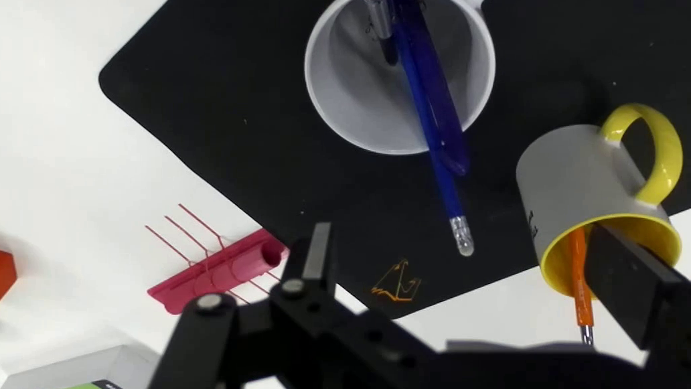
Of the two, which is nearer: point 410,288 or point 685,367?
point 685,367

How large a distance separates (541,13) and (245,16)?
0.608 ft

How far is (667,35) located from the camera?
28.8cm

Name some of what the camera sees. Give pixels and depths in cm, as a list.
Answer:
- slim blue pencil (433, 137): 22.0 cm
- yellow mug (580, 186): 28.5 cm

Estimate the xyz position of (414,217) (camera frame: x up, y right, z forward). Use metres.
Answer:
(-0.020, 0.060, 0.418)

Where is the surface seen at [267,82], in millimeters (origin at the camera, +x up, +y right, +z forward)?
(79, -55, 348)

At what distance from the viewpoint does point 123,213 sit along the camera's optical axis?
1.519 ft

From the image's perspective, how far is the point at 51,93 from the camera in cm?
38.1

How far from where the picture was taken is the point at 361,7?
0.928 feet

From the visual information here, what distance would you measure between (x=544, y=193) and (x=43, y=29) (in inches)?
13.85

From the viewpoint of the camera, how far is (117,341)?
659mm

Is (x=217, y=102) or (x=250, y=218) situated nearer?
(x=217, y=102)

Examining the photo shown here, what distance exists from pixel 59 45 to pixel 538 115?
1.107 ft

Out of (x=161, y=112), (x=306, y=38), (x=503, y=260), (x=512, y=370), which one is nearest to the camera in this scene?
(x=512, y=370)

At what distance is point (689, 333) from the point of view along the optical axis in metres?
0.094

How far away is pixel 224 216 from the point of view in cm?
45.0

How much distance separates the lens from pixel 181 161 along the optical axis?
1.344 feet

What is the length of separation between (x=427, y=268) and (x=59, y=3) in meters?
0.354
